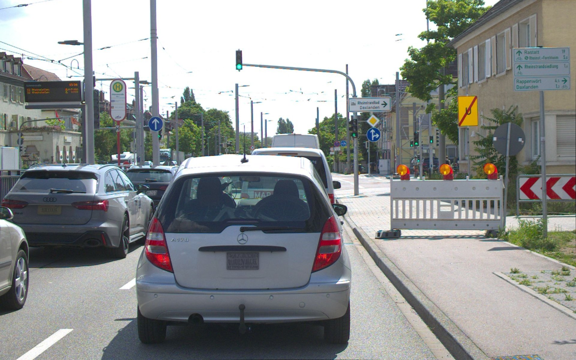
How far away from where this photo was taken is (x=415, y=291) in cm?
1148

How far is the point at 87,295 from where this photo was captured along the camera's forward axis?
38.2 feet

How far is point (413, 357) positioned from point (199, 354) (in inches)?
66.6

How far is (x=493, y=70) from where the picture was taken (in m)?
37.6

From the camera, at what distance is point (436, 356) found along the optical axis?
817 centimetres

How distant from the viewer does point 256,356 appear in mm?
8042

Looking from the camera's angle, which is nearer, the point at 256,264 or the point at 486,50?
the point at 256,264

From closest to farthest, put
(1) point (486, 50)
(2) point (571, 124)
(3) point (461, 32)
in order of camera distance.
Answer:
(2) point (571, 124) < (1) point (486, 50) < (3) point (461, 32)

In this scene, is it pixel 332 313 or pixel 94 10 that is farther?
pixel 94 10

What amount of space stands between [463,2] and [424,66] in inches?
124

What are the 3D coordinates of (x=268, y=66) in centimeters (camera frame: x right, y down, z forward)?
(-73, -459, 4326)

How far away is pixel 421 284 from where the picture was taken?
472 inches

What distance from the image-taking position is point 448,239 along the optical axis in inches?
729

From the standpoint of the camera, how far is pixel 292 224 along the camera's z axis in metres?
7.93

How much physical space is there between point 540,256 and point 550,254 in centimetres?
48

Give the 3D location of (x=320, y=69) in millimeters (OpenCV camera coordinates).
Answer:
(1440, -4482, 43330)

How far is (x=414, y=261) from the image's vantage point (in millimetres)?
14570

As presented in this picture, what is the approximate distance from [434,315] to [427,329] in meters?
0.30

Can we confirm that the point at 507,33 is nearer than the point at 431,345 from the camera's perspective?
No

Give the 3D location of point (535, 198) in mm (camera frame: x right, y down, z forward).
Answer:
(5825, 509, 24027)

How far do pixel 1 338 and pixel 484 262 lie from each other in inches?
293

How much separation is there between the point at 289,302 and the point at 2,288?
313 centimetres

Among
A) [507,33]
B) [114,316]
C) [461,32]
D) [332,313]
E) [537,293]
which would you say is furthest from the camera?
[461,32]
